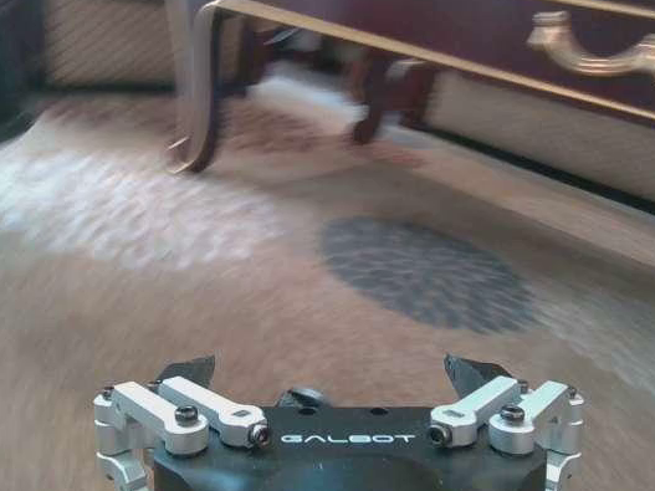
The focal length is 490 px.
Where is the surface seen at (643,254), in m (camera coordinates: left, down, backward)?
(-0.742, 0.021, -1.167)

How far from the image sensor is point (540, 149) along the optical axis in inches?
66.62

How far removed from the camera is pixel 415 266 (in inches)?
31.75

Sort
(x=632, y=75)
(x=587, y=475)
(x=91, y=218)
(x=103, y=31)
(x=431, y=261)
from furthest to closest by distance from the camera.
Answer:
(x=103, y=31) → (x=431, y=261) → (x=91, y=218) → (x=632, y=75) → (x=587, y=475)

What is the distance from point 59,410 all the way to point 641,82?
64.8 centimetres

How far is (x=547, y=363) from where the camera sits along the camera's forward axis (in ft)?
2.086

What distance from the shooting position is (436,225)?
3.310 feet

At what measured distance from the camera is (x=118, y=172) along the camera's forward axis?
2.841 feet

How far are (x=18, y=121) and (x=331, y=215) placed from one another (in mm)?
545

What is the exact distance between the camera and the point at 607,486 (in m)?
0.465

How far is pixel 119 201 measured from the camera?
2.485 feet

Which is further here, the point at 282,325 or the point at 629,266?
the point at 629,266

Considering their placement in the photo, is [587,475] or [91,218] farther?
[91,218]

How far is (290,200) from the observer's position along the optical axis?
0.938m

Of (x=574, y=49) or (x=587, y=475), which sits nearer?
(x=587, y=475)

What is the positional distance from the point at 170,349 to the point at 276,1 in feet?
1.778

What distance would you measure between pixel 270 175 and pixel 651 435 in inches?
30.64

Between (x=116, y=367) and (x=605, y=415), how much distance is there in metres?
0.537

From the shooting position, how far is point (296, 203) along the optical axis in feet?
3.058

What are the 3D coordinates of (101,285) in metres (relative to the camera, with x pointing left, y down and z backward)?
(0.264, 0.046, -0.554)

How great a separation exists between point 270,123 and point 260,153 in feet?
1.065

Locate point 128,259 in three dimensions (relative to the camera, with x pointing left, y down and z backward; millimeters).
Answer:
(257, 18, -618)

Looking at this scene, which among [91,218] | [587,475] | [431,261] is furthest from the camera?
[431,261]
